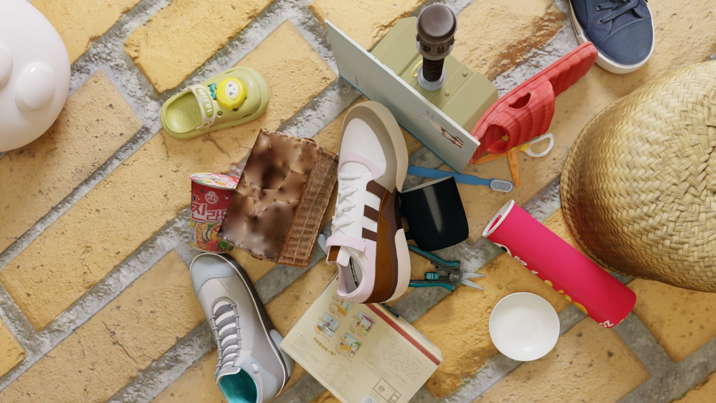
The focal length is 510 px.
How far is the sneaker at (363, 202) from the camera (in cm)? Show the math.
Edges: (365, 101), (371, 303)
Physical span parallel to the image plane ≈ 28.6 cm
Span in pixels = √((371 − 365)² + (303 − 101)²) = 202 px
Distance = focal length × physical span / span in pixels = 510 × 28.6 / 202 = 72.2 cm
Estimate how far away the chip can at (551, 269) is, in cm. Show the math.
Edges: (494, 215), (627, 316)
Physical span parallel to the image plane ≈ 24.5 cm
Span in pixels = √((627 − 494)² + (316 − 215)²) = 167 px
Distance = focal length × physical span / span in pixels = 510 × 24.5 / 167 = 74.8 cm
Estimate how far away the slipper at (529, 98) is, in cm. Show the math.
Edges: (472, 135), (597, 52)
Physical span parallel to the image plane ≈ 21.5 cm
Span in pixels = √((597 − 472)² + (135 − 52)²) = 150 px
Distance = focal length × physical span / span in pixels = 510 × 21.5 / 150 = 73.1 cm
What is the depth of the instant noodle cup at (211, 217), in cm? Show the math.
Edges: (214, 173), (207, 251)
Physical span parallel to the image plane ≈ 12.5 cm
Span in pixels = √((214 − 207)² + (251 − 173)²) = 78 px
Distance = focal length × physical span / span in pixels = 510 × 12.5 / 78 = 81.7 cm
